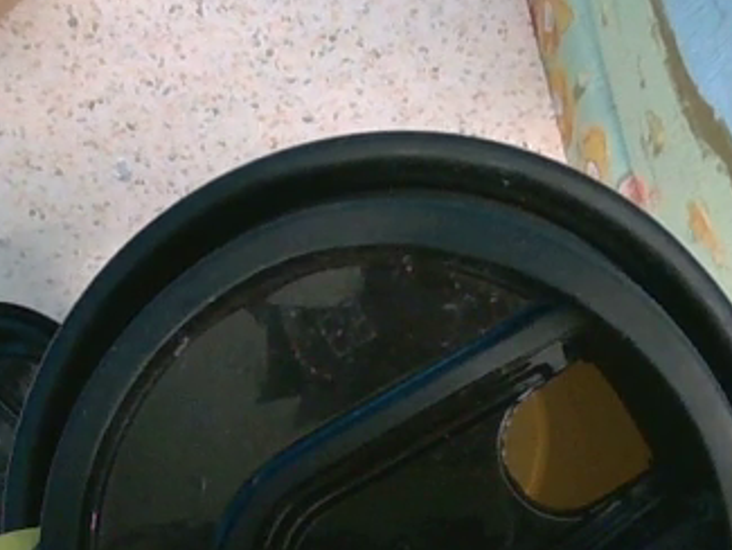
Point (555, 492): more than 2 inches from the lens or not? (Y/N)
Y
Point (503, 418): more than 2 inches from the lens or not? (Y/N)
Y
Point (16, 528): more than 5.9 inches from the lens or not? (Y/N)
N
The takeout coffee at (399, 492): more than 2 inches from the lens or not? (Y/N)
Y
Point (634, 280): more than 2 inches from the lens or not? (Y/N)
Y
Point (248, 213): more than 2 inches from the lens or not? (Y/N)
Y
